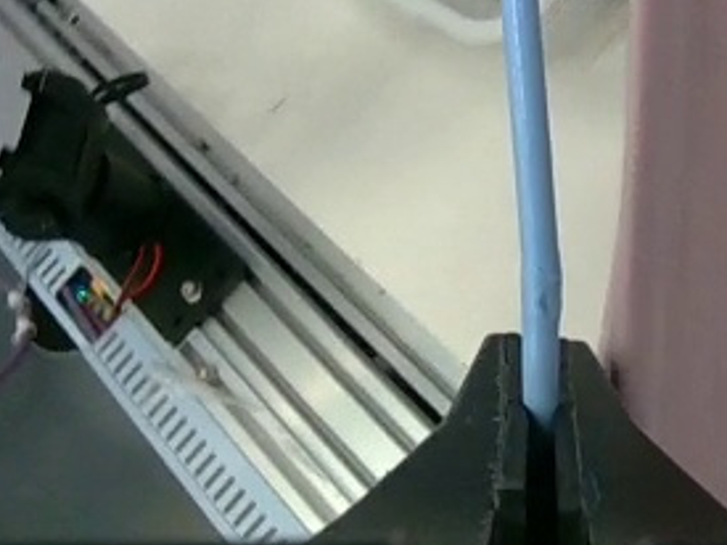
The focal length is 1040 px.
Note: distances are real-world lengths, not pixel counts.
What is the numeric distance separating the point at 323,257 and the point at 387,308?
6.0 centimetres

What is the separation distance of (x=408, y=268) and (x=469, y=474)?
1.791 ft

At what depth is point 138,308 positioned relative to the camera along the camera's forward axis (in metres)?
0.72

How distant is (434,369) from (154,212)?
227mm

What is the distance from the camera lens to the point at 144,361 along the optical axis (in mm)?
704

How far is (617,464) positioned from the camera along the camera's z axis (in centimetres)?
9.2

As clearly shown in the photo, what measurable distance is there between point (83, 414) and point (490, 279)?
0.29 metres

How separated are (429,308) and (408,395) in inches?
2.08

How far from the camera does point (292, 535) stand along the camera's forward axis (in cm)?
61.3

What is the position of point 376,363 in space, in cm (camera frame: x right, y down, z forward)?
(1.0, 5.4, 62.8)

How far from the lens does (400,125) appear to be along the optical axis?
2.215 ft

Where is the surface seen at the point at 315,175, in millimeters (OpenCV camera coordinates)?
(-29, -64, 694)

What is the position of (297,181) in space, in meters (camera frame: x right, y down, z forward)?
(-0.041, -0.061, 0.699)

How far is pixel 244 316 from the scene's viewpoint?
0.68 m

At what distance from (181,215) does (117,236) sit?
0.04m

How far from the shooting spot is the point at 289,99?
726 millimetres

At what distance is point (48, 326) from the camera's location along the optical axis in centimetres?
75.2

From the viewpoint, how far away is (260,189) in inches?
28.05
